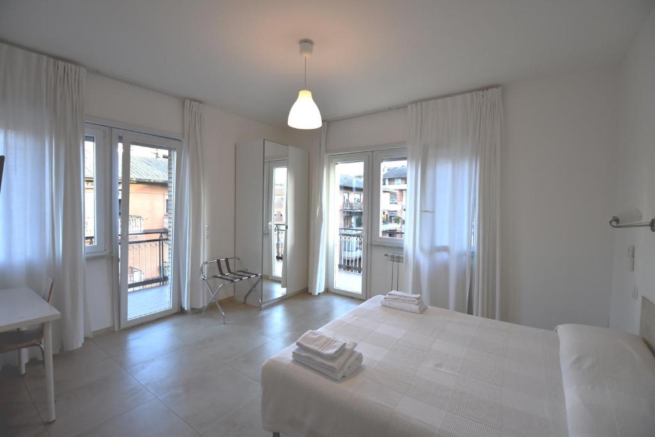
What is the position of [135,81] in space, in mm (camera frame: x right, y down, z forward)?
(-2084, -1489, 3143)

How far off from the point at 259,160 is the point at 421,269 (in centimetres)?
260

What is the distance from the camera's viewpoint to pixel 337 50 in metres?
2.46

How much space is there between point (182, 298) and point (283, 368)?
8.98ft

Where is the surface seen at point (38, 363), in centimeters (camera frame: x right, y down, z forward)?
(-257, 129, 257)

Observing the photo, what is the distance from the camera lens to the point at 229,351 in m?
2.82

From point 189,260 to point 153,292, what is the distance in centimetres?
57

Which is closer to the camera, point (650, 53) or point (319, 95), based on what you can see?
point (650, 53)

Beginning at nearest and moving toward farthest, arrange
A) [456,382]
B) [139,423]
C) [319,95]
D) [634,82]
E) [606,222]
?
[456,382] → [139,423] → [634,82] → [606,222] → [319,95]

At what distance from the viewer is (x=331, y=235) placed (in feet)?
15.4

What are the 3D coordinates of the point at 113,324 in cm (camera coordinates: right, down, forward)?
(-238, 118, 321)

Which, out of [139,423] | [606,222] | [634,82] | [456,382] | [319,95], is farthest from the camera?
[319,95]

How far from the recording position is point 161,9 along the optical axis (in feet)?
6.48

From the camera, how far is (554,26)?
2.09m

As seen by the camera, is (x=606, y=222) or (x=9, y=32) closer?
(x=9, y=32)

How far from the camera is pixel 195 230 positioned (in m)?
3.71

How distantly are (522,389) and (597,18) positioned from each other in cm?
247

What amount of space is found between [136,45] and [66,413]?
2826mm

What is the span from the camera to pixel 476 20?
2043mm

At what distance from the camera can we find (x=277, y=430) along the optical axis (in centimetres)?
155

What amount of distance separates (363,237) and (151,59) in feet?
10.7

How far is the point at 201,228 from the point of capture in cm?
380

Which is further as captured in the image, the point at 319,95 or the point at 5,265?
the point at 319,95
